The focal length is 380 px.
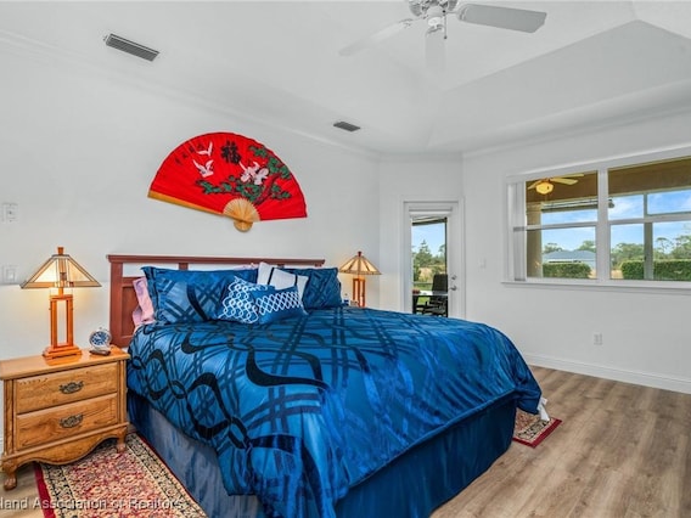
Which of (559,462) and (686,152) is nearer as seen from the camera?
(559,462)

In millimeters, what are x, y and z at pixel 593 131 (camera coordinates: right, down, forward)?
(2610, -1339, 4001)

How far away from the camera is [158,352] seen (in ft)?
7.30

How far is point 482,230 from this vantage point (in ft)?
15.9

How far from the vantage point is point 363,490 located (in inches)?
59.5

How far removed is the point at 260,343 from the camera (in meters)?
1.95

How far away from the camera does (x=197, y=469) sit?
1.85 metres

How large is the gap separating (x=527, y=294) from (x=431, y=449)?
10.5ft

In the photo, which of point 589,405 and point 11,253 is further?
point 589,405

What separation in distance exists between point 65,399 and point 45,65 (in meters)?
2.18

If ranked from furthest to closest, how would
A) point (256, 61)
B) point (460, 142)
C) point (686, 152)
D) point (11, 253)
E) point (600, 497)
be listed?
1. point (460, 142)
2. point (686, 152)
3. point (256, 61)
4. point (11, 253)
5. point (600, 497)

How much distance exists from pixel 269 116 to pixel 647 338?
14.0 ft

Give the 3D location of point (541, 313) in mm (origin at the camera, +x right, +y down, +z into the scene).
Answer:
(2256, 621, 4365)

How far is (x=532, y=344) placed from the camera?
174 inches

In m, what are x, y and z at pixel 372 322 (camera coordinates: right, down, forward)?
(0.18, 0.42, 2.51)

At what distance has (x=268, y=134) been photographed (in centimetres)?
385

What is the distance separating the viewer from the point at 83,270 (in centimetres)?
246

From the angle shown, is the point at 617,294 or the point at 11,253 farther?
the point at 617,294

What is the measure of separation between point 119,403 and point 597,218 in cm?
460

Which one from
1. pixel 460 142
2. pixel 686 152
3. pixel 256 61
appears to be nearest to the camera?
pixel 256 61

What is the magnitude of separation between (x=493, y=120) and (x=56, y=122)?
386cm

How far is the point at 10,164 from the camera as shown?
2.46 m

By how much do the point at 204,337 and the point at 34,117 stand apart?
1.91m
